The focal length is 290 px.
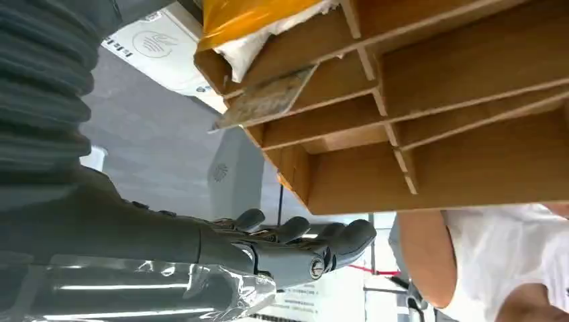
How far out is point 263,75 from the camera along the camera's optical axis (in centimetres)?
18.1

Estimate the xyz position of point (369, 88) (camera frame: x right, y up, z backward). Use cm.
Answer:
(4.7, 4.2, -16.3)

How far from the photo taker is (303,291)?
494.4 cm

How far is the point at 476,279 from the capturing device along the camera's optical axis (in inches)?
26.37

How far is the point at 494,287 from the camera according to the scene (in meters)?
0.665

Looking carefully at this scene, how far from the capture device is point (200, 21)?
217 mm

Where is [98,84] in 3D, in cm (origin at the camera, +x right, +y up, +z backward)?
(-112.0, 47.4, -173.0)

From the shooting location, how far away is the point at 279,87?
0.533 feet

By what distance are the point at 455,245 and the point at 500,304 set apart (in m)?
0.155

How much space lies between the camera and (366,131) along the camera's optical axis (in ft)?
0.809

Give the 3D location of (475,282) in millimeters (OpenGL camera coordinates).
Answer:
(443, -279, -670)

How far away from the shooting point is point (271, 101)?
0.493 feet

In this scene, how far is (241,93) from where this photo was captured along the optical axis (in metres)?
0.195
